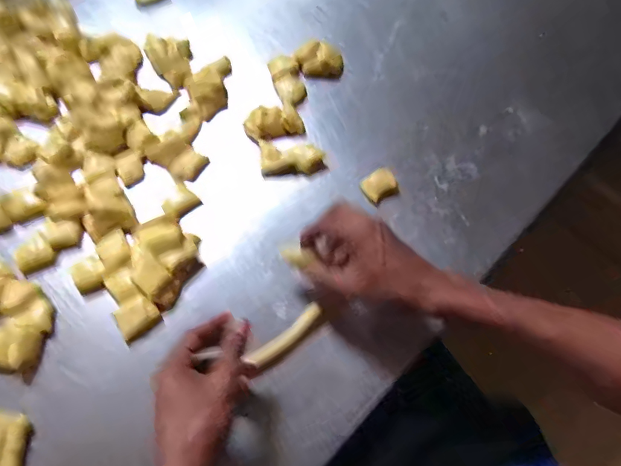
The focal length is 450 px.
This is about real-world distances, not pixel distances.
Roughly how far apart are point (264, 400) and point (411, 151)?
1.190 feet

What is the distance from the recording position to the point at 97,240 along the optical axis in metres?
0.53

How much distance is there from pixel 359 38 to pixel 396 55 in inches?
2.60

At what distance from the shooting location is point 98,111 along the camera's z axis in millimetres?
589

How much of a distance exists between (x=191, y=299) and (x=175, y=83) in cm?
31.6

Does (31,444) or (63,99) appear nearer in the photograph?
(31,444)

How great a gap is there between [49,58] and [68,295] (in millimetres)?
359

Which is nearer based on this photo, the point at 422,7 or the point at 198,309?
the point at 198,309

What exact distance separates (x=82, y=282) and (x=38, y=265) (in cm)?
6.2

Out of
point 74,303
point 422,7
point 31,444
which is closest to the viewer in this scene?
point 31,444

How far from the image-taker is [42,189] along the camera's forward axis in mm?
541

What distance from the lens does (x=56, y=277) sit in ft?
1.68

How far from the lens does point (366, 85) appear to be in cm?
65.7

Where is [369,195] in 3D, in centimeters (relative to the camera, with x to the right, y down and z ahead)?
(7.3, -4.6, 55.8)

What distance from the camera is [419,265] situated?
1.362ft

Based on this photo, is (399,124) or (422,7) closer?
(399,124)

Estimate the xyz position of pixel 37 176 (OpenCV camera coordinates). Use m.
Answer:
(-0.337, -0.070, 0.554)

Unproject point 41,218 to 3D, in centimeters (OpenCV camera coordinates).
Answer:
(-33.3, -1.7, 55.5)

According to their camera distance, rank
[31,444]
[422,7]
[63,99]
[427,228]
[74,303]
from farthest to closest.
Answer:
[422,7], [63,99], [427,228], [74,303], [31,444]

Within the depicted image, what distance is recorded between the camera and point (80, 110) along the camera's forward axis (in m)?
0.59

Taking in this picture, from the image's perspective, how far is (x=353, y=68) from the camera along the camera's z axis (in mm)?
669

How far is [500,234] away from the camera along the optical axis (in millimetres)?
549

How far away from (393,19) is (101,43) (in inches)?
17.41
